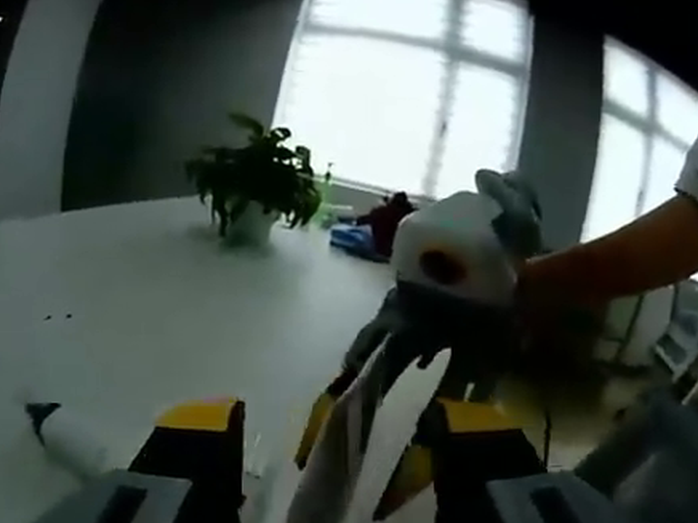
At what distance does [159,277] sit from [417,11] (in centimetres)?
252.6

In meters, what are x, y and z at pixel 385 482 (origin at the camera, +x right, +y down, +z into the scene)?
(0.034, 0.202, 0.262)

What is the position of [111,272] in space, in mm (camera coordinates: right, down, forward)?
(-441, 25, 518)

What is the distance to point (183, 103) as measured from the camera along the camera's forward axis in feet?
7.58

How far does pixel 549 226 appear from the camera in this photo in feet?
6.99

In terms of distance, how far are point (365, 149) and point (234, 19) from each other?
1.56 meters

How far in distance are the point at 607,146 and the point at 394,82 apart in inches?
68.50

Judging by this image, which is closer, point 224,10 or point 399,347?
point 399,347

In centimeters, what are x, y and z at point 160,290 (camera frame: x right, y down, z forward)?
(-32.2, 5.2, 51.8)

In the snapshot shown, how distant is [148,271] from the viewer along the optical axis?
577 millimetres

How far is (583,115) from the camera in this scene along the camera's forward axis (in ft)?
6.30

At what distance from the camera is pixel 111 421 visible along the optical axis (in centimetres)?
23.4

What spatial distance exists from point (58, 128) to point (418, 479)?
301.8 cm

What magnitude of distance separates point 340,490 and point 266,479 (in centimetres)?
16.1

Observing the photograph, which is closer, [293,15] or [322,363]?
[322,363]

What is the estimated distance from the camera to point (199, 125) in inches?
92.18

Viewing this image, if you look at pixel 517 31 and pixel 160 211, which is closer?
pixel 160 211

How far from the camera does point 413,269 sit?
0.624ft

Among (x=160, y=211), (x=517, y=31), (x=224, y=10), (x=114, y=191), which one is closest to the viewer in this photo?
(x=160, y=211)

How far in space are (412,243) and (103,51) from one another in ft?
12.42

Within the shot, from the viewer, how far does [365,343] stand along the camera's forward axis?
0.681 ft

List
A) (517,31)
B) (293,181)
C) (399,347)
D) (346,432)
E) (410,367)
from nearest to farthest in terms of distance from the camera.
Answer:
1. (346,432)
2. (399,347)
3. (410,367)
4. (293,181)
5. (517,31)

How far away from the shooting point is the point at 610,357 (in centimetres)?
203.5
